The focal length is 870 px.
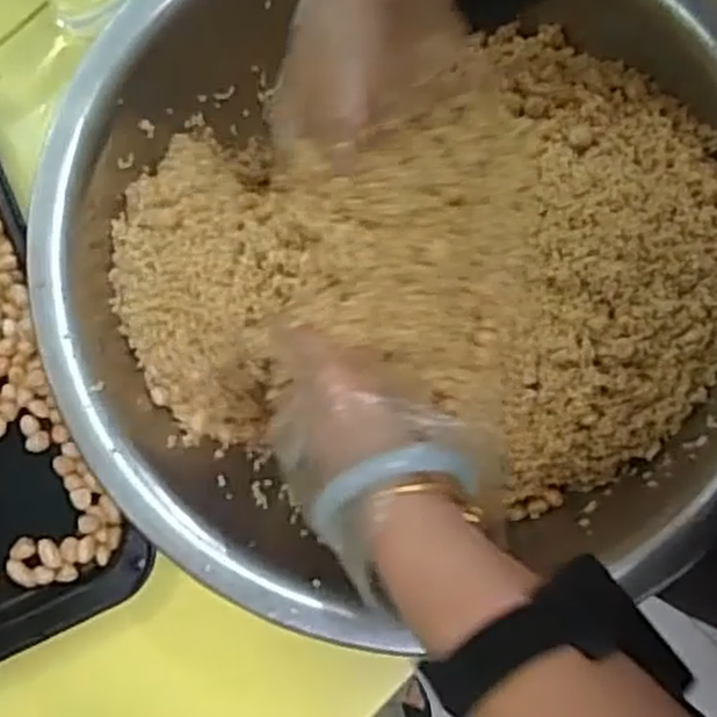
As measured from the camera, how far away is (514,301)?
45.7 centimetres

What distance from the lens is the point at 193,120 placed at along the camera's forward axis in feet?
1.766

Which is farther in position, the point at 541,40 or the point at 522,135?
the point at 541,40

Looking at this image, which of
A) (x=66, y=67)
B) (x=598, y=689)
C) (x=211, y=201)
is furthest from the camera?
(x=66, y=67)

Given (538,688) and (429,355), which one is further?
(429,355)

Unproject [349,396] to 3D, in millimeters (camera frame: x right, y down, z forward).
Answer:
(-4, 17, 390)

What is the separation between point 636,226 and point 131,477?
0.963 feet

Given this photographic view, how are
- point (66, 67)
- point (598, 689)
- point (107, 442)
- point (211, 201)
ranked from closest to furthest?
point (598, 689)
point (107, 442)
point (211, 201)
point (66, 67)

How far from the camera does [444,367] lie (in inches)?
17.62

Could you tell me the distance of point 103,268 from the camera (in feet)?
1.616

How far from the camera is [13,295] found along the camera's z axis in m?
0.560

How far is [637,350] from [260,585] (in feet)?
0.763

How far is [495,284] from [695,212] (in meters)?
0.125

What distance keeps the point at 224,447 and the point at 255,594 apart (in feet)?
0.373

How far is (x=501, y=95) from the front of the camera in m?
0.487

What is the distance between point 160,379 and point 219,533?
9.8 cm

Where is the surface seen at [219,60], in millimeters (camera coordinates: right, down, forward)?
(-87, -186, 528)

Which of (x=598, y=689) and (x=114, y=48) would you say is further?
(x=114, y=48)

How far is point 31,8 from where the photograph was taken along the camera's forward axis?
0.585 meters

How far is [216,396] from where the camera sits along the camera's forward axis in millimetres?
502

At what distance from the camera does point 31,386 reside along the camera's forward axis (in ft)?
1.829

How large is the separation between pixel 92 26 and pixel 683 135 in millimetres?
394

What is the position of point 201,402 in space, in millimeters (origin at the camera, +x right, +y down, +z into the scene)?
(-90, 25, 500)
